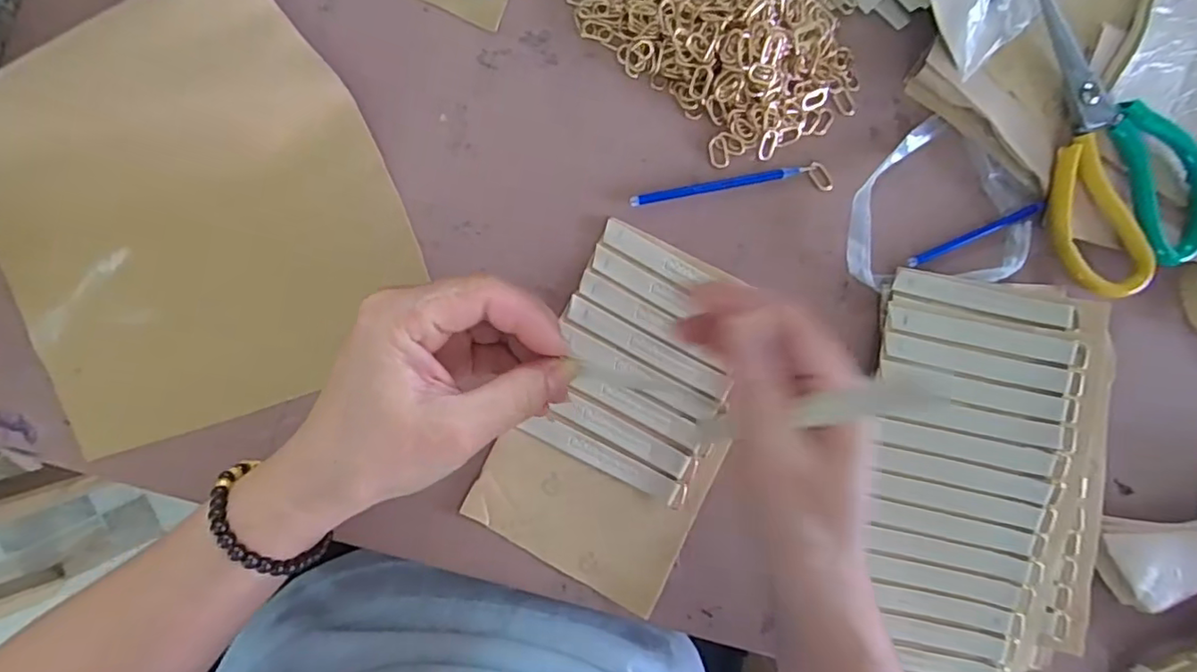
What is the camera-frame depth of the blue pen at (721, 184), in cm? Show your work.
Opposite edges: (630, 202), (813, 168)
Real size across the line of sight ≈ 10.5 cm
Size in pixels = √((813 - 630)² + (202 - 168)²) = 186 px
Focal length ≈ 600 px
Depth = focal length × real size / size in pixels = 600 × 10.5 / 186 = 33.9 cm
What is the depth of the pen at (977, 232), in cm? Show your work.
Opposite edges: (907, 265), (1045, 205)
Real size across the line of sight ≈ 9.1 cm
Size in pixels = √((1045 - 907)² + (265 - 205)²) = 150 px
Depth = focal length × real size / size in pixels = 600 × 9.1 / 150 = 36.4 cm
